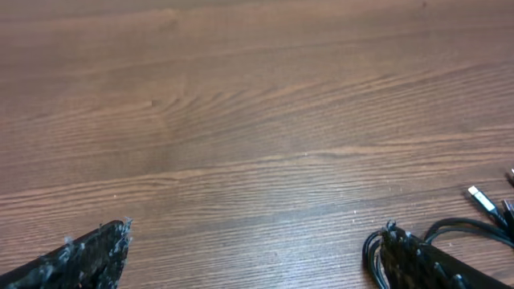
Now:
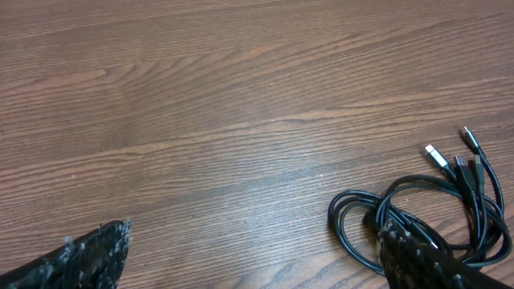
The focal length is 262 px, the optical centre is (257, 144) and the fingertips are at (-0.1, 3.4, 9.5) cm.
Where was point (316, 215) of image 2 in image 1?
[349, 252]
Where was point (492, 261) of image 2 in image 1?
out of view
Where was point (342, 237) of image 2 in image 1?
[379, 278]
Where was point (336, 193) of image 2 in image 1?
[370, 231]
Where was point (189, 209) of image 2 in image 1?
[220, 237]
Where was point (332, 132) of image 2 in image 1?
[365, 169]
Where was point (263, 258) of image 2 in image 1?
out of view
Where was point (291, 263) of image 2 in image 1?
out of view
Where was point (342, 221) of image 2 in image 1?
[378, 262]
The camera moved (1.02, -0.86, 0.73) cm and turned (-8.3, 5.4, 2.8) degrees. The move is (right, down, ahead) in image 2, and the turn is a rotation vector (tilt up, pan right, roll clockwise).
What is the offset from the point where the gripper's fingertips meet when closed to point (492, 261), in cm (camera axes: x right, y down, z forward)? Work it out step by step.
Same point in image 1: out of view, so can't triangulate
Depth by eye ≈ 23.5 cm
Right of the camera ≈ 21.3 cm
Down from the camera ≈ 10.6 cm
Offset = (right, down, depth) - fingertips = (21.3, 10.6, 23.5) - (-0.1, 3.4, 9.5) = (21.4, 7.2, 14.0) cm
Between the fingers? no
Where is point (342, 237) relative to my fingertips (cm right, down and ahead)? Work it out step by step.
Same point in image 1: (379, 278)
Lens distortion: small, but the shift is too small to rely on once the turn is undone
Depth by eye ≈ 24.8 cm
Right of the camera = (x - centre x) · depth / focal length = (342 - 257) · 24.8 / 262 = 8.0 cm
Down from the camera = (y - centre y) · depth / focal length = (237 - 144) · 24.8 / 262 = 8.8 cm
Offset = (right, down, depth) - fingertips = (8.0, 8.8, 24.8) - (-0.1, 3.4, 9.5) = (8.1, 5.4, 15.3) cm
Between the fingers? no
